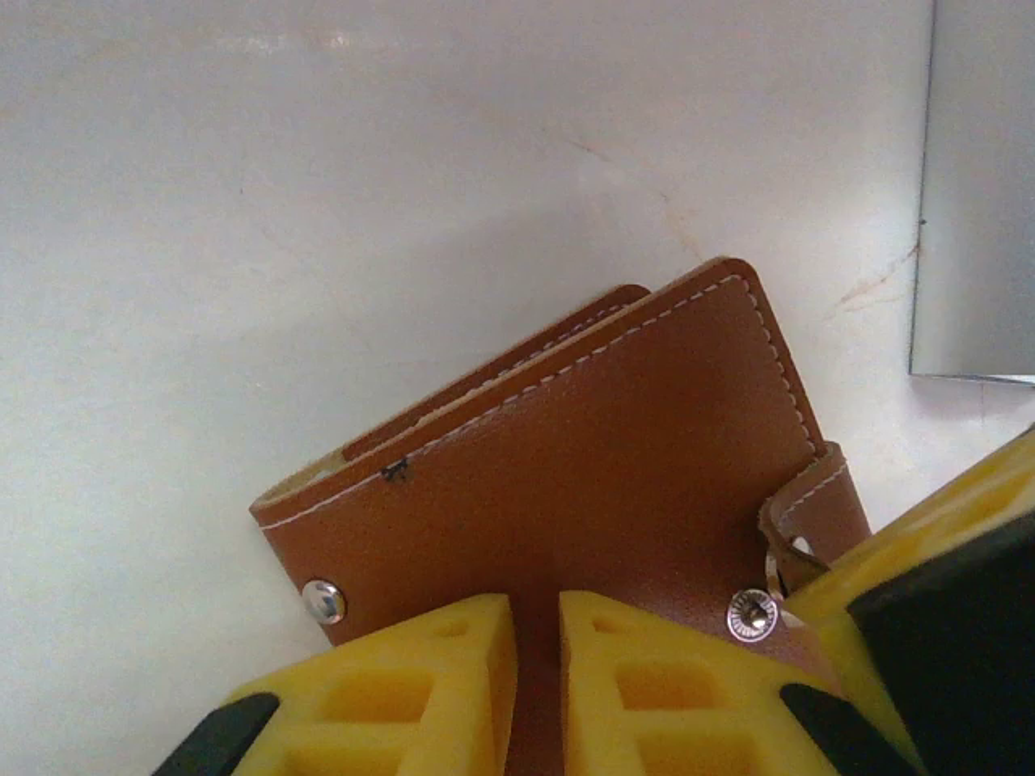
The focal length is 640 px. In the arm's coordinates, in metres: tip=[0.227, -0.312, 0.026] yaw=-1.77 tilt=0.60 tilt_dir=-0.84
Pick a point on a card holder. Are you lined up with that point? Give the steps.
Card holder: at (599, 438)
Going straight down, the gripper lands at: (528, 623)
Error right in the image ≈ 0.008 m
Error up in the image ≈ 0.027 m
Image right, in the arm's axes = (cos(yaw), sin(yaw)) = (cos(-1.77), sin(-1.77)) = (-0.198, -0.980)
Image up, in the arm's axes = (-sin(yaw), cos(yaw)) = (0.980, -0.198)
Move = error right × image right + error up × image up = 0.008 × (-0.198, -0.980) + 0.027 × (0.980, -0.198) = (0.025, -0.013) m
Goal = tip + move = (0.227, -0.312) + (0.025, -0.013) = (0.252, -0.325) m
Distance to move = √(0.025² + (-0.013)²) = 0.028 m
Lined up (within 0.02 m)? 0.028 ≥ 0.02, so no
